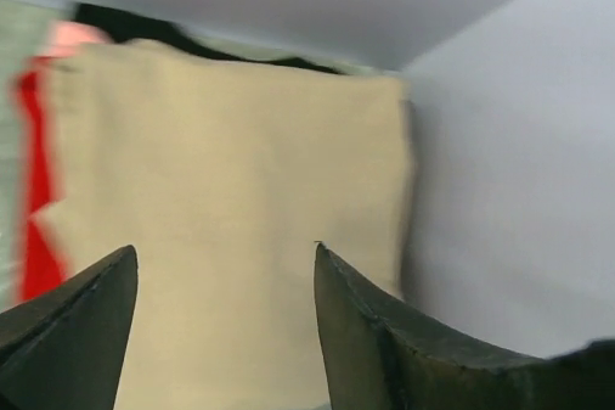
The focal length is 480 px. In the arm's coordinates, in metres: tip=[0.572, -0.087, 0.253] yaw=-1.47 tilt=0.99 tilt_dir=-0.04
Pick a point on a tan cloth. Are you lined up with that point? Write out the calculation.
Tan cloth: pixel (221, 166)
Spot straight below the gripper: (182, 252)
Error right in the picture ≈ 0.025 m
Error up in the picture ≈ 0.055 m
Picture right, in the arm's axes = (cos(yaw), sin(yaw)) = (cos(-1.47), sin(-1.47)) = (0.101, -0.995)
Picture up, in the arm's axes = (-sin(yaw), cos(yaw)) = (0.995, 0.101)
Move = error right × picture right + error up × picture up = 0.025 × (0.101, -0.995) + 0.055 × (0.995, 0.101) = (0.057, -0.019) m
Goal = tip + move = (0.572, -0.087) + (0.057, -0.019) = (0.629, -0.106) m
Distance to move = √(0.057² + (-0.019)²) = 0.060 m
Lined up (within 0.02 m)? 0.060 ≥ 0.02, so no
